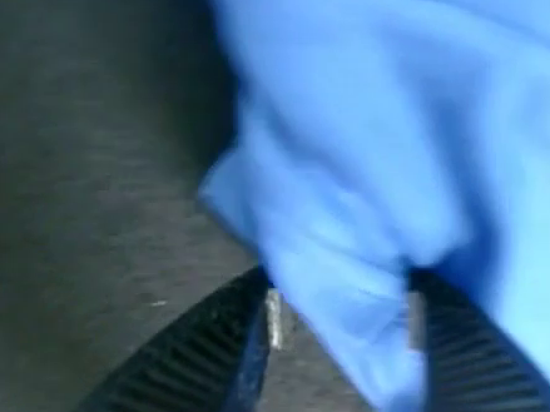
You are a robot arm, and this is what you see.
Estimate the camera's range to the point at (x=422, y=272).
A) 0.12 meters
B) 0.82 meters
C) 0.43 meters
D) 0.23 meters
Answer: A
Between the point at (x=489, y=387) and the point at (x=201, y=123), how far is it?
A) 0.07 meters
B) 0.10 meters
Answer: A
Estimate the distance between the camera and the point at (x=120, y=317).
A) 0.10 meters
B) 0.07 meters
C) 0.20 meters
D) 0.14 meters
Answer: D
What's the camera depth reading for the point at (x=489, y=387)?
A) 0.29 meters
B) 0.09 meters
C) 0.51 meters
D) 0.16 meters
Answer: B
From the viewpoint of this shot, is the point at (x=181, y=372) under 0.055 meters away?
A) Yes
B) No
Answer: B
